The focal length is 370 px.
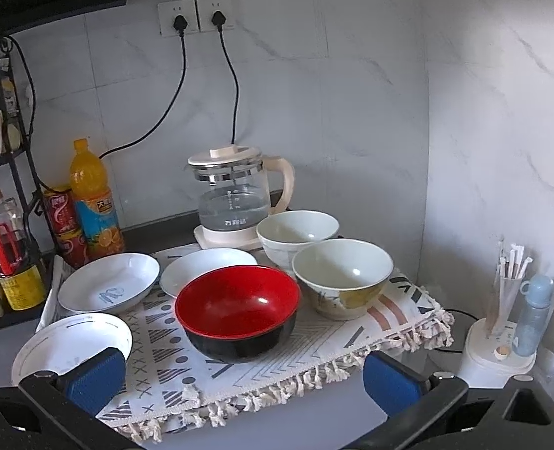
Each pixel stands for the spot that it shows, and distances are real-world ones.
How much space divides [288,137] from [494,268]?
76.6 centimetres

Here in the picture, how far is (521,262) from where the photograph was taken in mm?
768

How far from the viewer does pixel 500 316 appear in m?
0.798

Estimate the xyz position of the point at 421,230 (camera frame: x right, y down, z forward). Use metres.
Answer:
(0.548, 0.012, 1.328)

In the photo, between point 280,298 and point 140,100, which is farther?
point 140,100

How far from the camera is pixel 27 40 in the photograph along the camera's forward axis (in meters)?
0.599

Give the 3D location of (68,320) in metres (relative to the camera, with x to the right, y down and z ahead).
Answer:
(-0.350, 0.156, 0.537)

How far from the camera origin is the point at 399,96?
3.542 ft

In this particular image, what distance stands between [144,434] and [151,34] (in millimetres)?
787

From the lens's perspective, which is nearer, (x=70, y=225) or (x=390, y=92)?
(x=70, y=225)

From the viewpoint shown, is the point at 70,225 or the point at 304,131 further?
the point at 304,131

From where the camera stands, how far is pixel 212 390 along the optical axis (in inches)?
17.33

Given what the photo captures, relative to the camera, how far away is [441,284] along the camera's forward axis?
1.287 metres

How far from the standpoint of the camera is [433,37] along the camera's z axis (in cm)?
102.6

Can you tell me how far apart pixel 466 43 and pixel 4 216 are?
1260 mm

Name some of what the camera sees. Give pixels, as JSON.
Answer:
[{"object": "glass kettle", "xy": [233, 198]}]

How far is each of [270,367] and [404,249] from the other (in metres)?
0.977

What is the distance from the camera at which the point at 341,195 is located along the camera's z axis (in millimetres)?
1107
